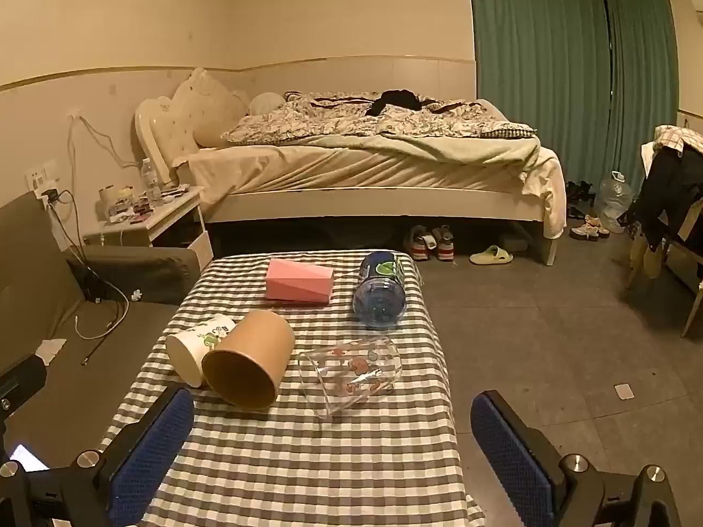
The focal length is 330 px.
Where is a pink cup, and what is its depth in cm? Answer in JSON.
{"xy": [299, 282], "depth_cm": 49.0}
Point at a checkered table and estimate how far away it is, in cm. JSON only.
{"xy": [291, 498], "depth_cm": 26.2}
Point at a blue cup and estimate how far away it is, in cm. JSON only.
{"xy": [382, 288], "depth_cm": 43.9}
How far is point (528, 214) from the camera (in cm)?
140.0
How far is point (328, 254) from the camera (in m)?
0.644
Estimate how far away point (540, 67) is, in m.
2.086
